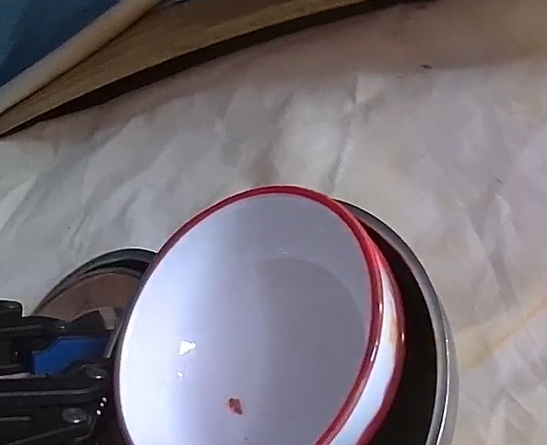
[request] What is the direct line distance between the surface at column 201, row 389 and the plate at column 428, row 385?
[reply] 6.7 centimetres
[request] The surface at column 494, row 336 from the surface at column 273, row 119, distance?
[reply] roughly 21.1 centimetres
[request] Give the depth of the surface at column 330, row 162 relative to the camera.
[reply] Depth: 32.0 centimetres.
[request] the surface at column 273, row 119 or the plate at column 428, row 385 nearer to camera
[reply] The plate at column 428, row 385 is nearer.
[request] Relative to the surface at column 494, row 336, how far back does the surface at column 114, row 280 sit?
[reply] by 10.5 centimetres
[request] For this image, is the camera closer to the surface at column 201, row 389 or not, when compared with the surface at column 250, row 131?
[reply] Yep.
